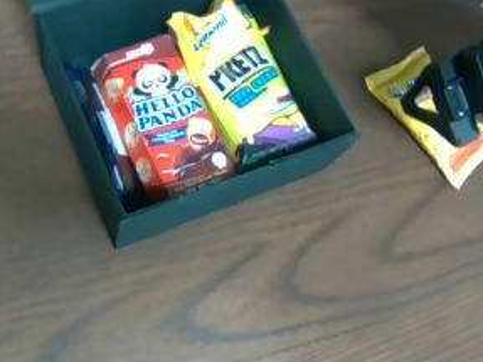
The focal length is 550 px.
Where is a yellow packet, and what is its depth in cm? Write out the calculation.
Pixel: (233, 68)
Edges: (203, 92), (275, 58)
Span in pixels = sqrt((275 - 203)**2 + (92 - 58)**2) = 80 px
Real span ~ 7.2 cm
Depth = focal length * real span / span in pixels = 550 * 7.2 / 80 = 49.5 cm
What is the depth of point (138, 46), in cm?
45.6
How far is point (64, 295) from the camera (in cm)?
43.4
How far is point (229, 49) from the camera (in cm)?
45.4
